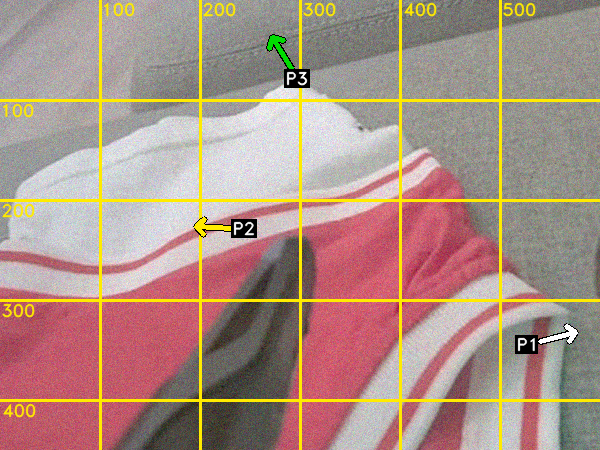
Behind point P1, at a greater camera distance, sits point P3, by 0.337 m.
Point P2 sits 0.237 m from the camera.
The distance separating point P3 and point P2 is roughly 0.290 m.
